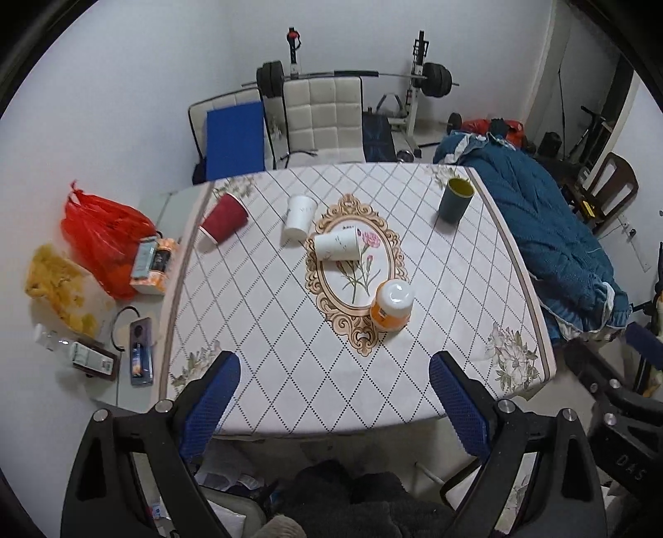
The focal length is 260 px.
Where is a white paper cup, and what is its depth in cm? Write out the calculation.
Position in the image: (336, 245)
Edge pixels: (314, 245), (359, 243)
Apparent size = √((359 - 314)² + (245 - 243)²) = 45 px
True size ≈ 9.0 cm
Distance = focal length × true size / apparent size = 260 × 9.0 / 45 = 52.0 cm
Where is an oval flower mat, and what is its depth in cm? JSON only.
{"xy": [354, 273], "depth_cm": 52.5}
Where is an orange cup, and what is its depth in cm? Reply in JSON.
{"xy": [392, 305], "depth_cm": 39.7}
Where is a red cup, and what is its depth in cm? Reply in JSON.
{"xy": [221, 217], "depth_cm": 53.8}
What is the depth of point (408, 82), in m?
1.682
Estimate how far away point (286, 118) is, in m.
1.086
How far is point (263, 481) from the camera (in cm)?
82.5
